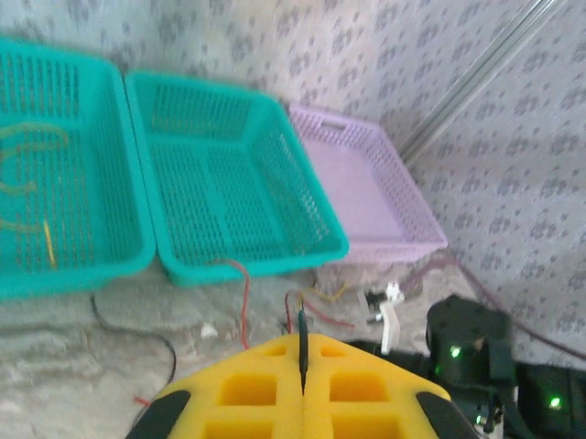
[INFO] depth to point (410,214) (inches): 29.6
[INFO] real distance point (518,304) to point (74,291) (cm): 81.6
